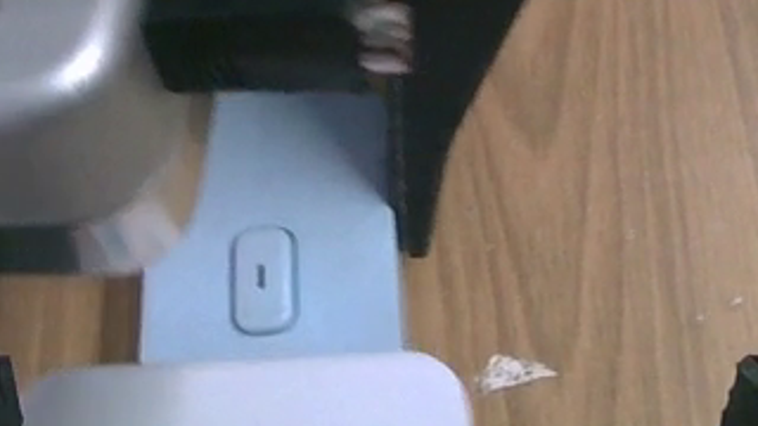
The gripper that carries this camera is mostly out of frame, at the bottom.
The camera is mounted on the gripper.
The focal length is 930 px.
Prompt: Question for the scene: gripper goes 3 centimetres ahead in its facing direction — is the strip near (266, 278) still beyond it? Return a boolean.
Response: true

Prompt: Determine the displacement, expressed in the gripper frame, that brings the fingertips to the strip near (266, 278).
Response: left: 0.016 metres; down: 0.023 metres; forward: 0.054 metres

